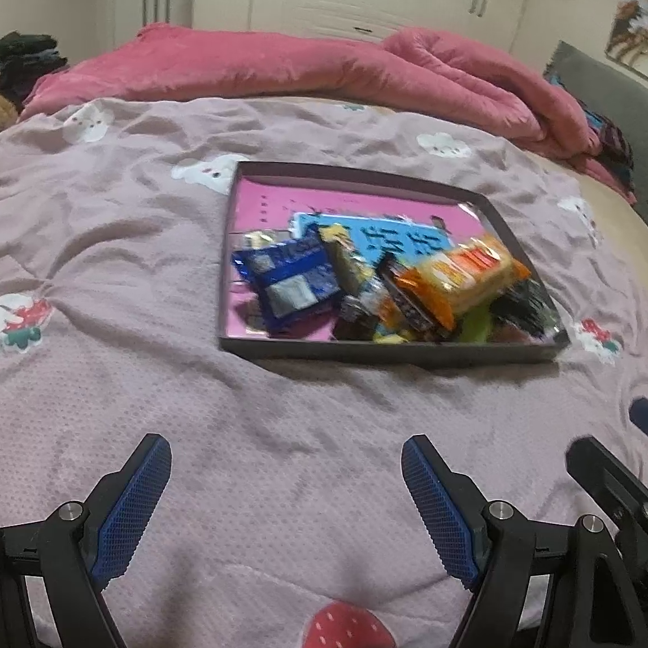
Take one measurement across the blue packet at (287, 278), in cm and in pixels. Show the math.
Actual size: about 5.4 cm
Edges: (275, 244), (303, 318)
Size in the image = sqrt((303 - 275)^2 + (318 - 244)^2) = 79 px
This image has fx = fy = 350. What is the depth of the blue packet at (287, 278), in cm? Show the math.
Depth = focal length * actual size / size in the image = 350 * 5.4 / 79 = 23.9 cm
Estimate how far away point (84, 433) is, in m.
0.183
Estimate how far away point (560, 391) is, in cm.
24.5
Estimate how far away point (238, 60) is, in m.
0.525
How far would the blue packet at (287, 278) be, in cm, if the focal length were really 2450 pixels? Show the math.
Depth = focal length * actual size / size in the image = 2450 * 5.4 / 79 = 167.5 cm
